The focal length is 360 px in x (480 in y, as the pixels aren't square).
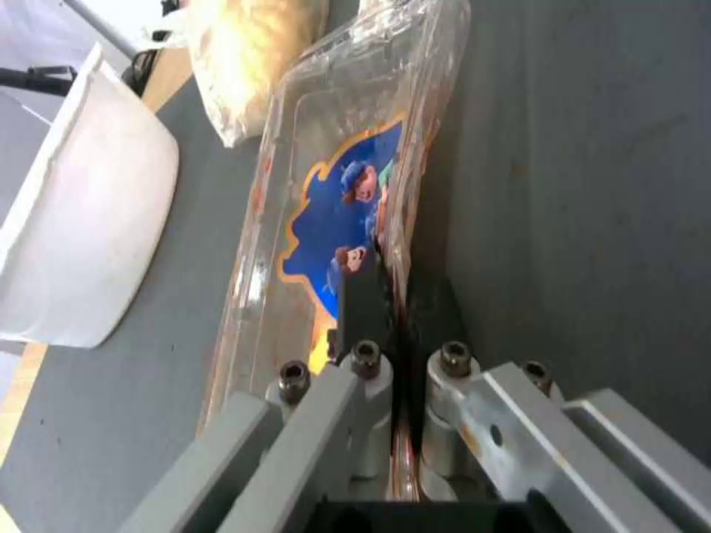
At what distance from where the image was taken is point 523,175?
4.95 inches

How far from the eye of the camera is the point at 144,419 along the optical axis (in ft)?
0.773

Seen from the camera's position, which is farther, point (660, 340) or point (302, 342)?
point (302, 342)

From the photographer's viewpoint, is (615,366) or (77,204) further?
(77,204)

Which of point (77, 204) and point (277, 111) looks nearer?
point (277, 111)

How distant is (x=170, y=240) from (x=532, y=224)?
0.278 metres

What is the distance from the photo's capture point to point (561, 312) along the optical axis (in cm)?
10.6

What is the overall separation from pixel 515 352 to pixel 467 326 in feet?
0.056

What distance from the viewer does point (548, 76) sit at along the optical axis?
131 millimetres

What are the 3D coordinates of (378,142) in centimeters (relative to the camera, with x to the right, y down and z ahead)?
(0.9, -4.0, 15.2)

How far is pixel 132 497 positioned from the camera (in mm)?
217

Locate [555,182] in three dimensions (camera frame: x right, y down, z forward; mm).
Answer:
(65, -21, 118)

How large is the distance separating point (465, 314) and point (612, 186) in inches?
2.06

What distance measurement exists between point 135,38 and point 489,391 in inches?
37.82

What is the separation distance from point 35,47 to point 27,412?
0.630 metres

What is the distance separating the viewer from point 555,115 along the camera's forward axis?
0.409 feet

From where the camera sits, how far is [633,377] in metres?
0.091

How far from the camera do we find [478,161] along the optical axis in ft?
0.456

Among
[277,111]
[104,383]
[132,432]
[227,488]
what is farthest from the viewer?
[104,383]

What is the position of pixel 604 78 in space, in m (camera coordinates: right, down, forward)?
(0.081, -0.047, 0.118)

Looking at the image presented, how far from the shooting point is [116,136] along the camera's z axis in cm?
29.9

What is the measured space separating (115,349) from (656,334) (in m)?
0.342

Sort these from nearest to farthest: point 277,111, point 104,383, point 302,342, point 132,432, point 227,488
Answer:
point 227,488 < point 302,342 < point 277,111 < point 132,432 < point 104,383
